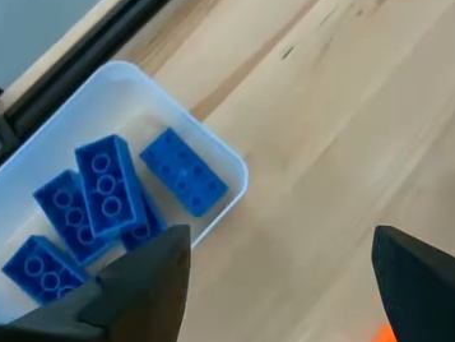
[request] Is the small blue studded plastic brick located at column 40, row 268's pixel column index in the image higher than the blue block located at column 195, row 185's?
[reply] no
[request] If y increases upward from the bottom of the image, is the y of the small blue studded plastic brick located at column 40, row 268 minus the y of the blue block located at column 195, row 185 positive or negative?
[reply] negative
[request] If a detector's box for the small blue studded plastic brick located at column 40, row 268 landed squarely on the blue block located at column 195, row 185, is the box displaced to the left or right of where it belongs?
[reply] right
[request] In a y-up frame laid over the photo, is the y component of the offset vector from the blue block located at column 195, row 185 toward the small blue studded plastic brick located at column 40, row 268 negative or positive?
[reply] negative
